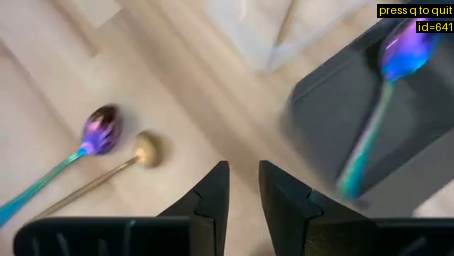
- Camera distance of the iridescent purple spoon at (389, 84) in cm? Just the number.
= 25
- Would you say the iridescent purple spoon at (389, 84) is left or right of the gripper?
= right
